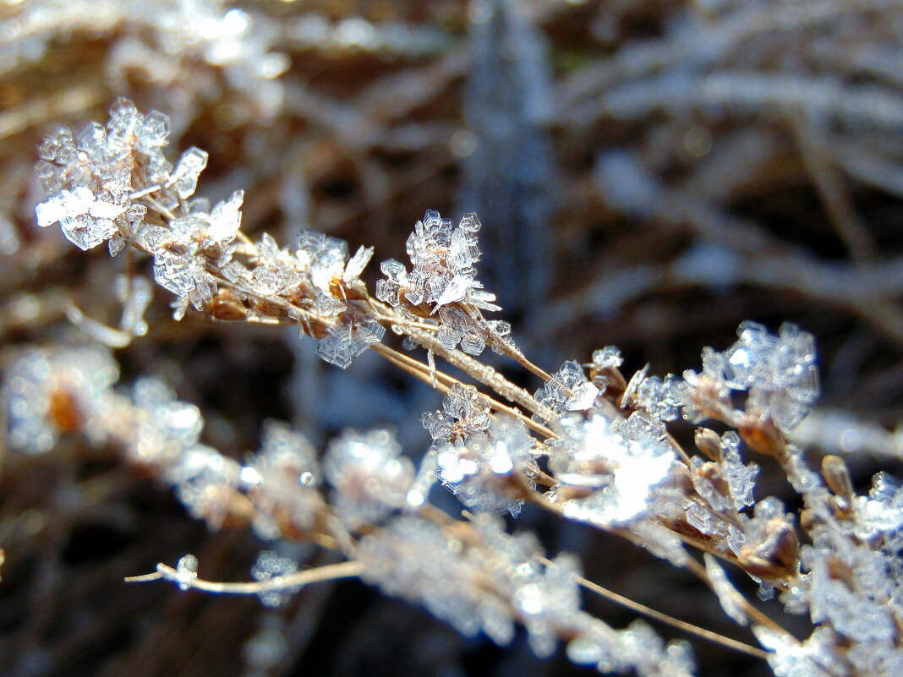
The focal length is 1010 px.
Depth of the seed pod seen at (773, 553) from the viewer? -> about 5.2 centimeters
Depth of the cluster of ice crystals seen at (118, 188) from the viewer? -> about 5.0 centimeters
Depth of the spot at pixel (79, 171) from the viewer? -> about 5.1 centimeters
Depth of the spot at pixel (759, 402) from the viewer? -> about 5.4 centimeters
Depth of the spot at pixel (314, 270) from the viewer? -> about 5.3 centimeters
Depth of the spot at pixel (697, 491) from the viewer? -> about 5.2 centimeters
